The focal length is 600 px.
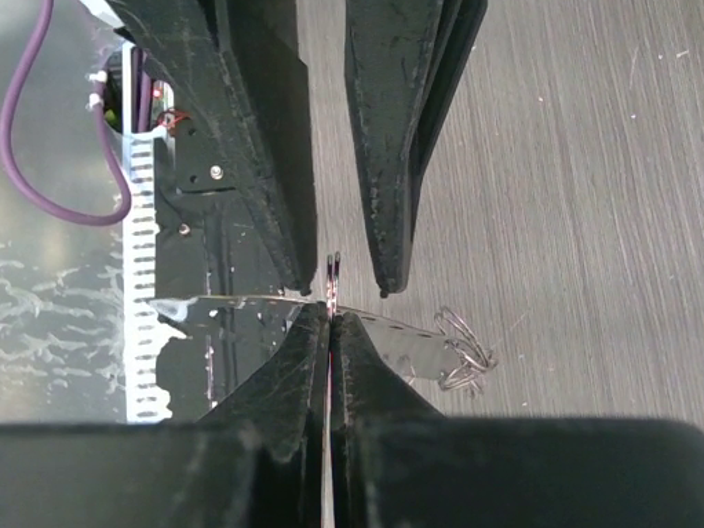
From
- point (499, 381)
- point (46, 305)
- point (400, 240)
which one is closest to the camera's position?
point (400, 240)

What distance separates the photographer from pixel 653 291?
448mm

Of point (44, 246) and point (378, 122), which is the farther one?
point (44, 246)

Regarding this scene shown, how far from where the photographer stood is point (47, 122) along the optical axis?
500mm

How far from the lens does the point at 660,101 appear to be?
18.44 inches

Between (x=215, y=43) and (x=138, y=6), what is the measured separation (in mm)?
14

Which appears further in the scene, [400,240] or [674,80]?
[674,80]

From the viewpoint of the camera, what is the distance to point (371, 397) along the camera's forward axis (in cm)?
8.9

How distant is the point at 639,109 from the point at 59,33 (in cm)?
49.4

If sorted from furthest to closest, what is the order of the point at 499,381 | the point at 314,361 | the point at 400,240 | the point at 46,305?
the point at 46,305 → the point at 499,381 → the point at 400,240 → the point at 314,361

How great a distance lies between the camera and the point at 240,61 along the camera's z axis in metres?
0.110

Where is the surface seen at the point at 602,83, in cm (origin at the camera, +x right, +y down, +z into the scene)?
(20.1, -14.4, 47.4)

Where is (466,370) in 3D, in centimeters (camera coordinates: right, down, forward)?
(8.5, 7.9, 44.8)

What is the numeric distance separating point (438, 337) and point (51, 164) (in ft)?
1.147

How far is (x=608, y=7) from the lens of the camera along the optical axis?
19.00 inches

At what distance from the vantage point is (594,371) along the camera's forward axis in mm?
443

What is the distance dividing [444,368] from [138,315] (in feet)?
0.793

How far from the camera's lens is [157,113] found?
19.46 inches

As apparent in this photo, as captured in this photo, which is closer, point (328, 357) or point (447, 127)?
point (328, 357)

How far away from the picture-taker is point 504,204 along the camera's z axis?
46.5cm

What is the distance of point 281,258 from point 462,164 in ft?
1.168

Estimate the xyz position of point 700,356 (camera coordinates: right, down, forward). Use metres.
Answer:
(0.255, 0.067, 0.439)

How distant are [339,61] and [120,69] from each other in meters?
0.189
